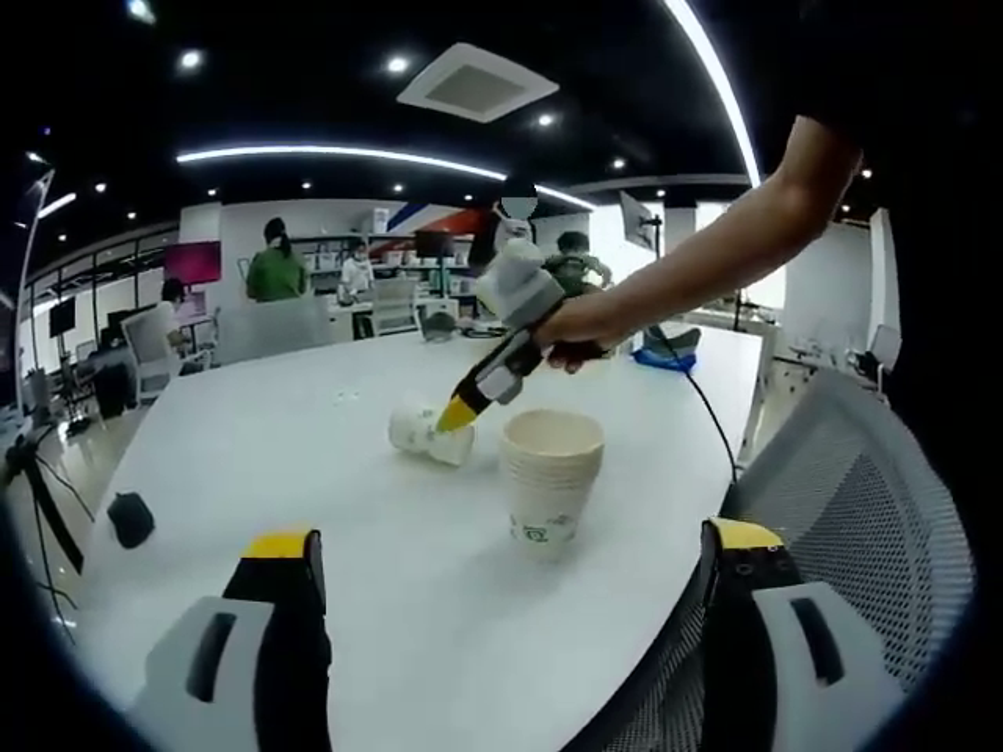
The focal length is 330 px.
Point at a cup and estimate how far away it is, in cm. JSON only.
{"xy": [549, 466], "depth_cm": 19.6}
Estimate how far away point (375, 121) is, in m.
2.66
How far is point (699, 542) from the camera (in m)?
0.23
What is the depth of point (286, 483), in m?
0.30
